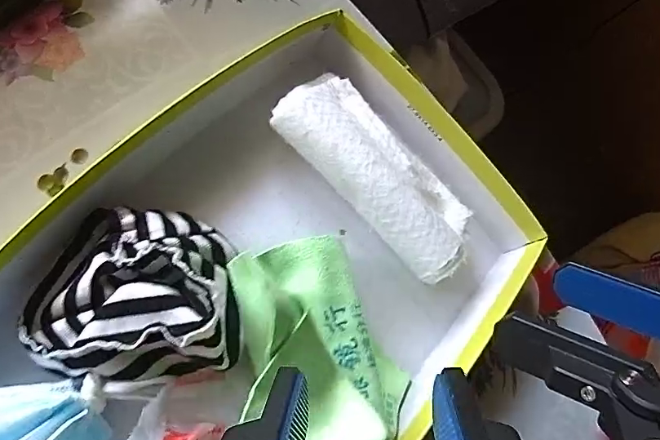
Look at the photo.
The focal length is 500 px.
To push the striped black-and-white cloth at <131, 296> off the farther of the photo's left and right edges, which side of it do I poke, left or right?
Left.
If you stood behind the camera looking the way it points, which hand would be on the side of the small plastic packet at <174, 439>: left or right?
Left.
